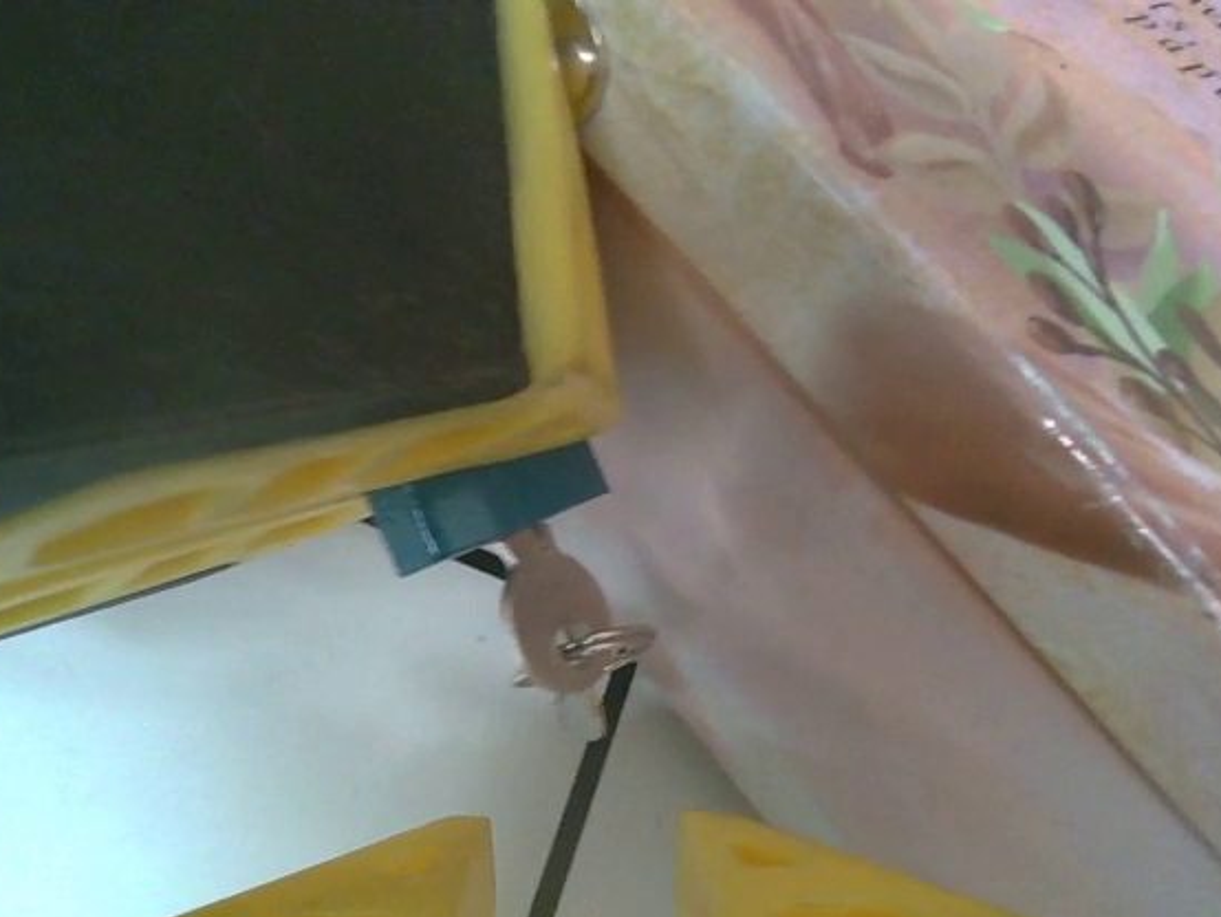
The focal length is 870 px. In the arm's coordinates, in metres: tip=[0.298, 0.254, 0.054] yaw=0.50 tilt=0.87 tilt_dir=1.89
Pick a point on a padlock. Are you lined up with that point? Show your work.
Padlock: at (490, 508)
Going straight down, the gripper lands at: (523, 871)
Gap right in the image ~ -0.013 m
Gap up in the image ~ 0.028 m
Image right, in the arm's axes = (cos(yaw), sin(yaw)) = (cos(0.50), sin(0.50)) = (0.878, 0.479)
Image up, in the arm's axes = (-sin(yaw), cos(yaw)) = (-0.479, 0.878)
Move = gap right * image right + gap up * image up = -0.013 * (0.878, 0.479) + 0.028 * (-0.479, 0.878) = (-0.025, 0.018) m
Target = tip + move = (0.298, 0.254) + (-0.025, 0.018) = (0.273, 0.272) m
Length of the move = sqrt((-0.025)**2 + 0.018**2) = 0.031 m
Lined up (within 0.02 m)? 0.031 >= 0.02, so no
